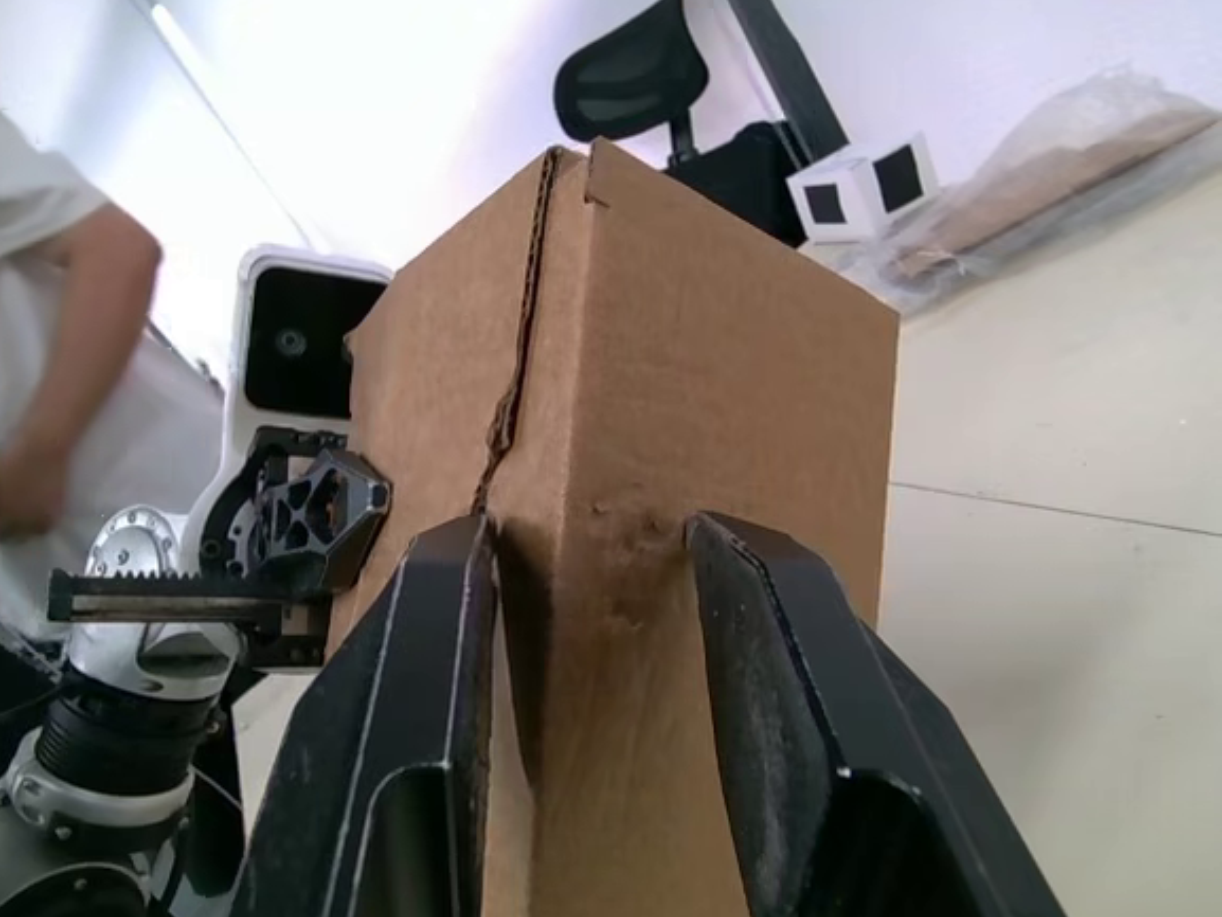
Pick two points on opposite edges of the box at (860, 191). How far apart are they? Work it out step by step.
Actual size ~ 11.2 cm
Edges: (799, 212), (932, 168)
Apparent size = sqrt((932 - 799)**2 + (212 - 168)**2) = 140 px
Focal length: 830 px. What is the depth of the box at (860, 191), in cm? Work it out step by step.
Distance = focal length * actual size / apparent size = 830 * 11.2 / 140 = 66.4 cm
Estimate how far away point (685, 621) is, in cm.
9.9
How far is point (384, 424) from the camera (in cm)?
15.6
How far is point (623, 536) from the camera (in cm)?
9.9
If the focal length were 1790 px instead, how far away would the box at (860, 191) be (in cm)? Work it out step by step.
Distance = focal length * actual size / apparent size = 1790 * 11.2 / 140 = 143.2 cm
